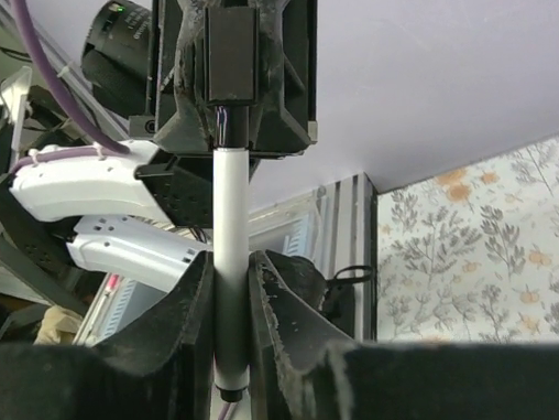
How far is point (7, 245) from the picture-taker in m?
2.14

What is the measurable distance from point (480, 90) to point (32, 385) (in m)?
0.68

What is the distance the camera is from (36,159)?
1.418 ft

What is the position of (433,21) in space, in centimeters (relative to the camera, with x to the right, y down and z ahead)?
(18.0, -22.2, 57.4)

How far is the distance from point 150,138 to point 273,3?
78 mm

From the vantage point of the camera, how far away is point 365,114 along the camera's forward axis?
0.67 m

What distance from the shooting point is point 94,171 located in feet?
1.25

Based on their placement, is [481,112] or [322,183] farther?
[322,183]

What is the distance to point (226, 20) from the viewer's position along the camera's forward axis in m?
0.11

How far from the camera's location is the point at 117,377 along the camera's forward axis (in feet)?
0.13

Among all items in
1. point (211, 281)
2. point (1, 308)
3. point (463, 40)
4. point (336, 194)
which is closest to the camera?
point (211, 281)

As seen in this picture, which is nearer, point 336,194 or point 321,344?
point 321,344

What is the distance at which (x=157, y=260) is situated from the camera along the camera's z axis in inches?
16.55

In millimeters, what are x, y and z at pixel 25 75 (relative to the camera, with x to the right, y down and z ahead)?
(-366, -194, 648)

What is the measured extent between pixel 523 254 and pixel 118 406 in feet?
1.74

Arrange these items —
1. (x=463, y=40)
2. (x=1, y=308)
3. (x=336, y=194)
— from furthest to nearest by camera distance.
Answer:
(x=1, y=308), (x=336, y=194), (x=463, y=40)

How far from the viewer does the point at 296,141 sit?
0.576 feet

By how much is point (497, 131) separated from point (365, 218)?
20.9 cm

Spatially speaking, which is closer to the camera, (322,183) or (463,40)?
(463,40)

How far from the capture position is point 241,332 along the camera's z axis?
0.12m

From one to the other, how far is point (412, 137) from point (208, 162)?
452mm

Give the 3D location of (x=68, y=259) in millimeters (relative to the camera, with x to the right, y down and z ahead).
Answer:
(-218, 51, 475)

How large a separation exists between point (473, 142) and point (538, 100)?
0.301 feet
